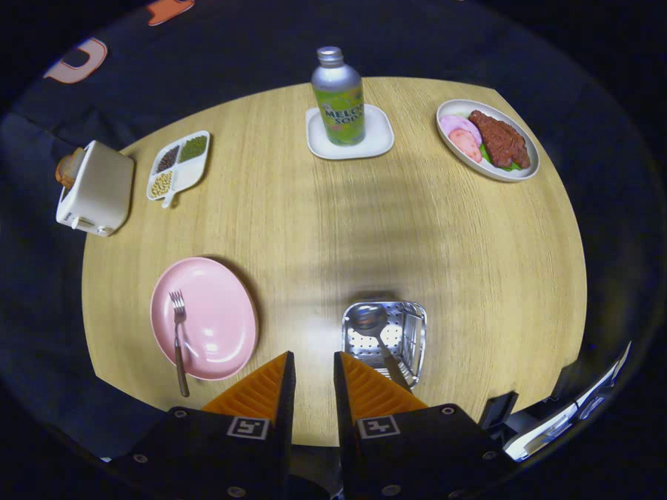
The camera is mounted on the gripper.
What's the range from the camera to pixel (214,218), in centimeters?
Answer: 36.3 cm
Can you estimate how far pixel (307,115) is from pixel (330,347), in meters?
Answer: 0.448 m
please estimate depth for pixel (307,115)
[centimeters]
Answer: 38.6 cm
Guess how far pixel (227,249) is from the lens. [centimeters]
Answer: 34.7 cm
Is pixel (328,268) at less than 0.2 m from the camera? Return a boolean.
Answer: false
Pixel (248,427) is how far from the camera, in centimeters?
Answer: 5.8 cm
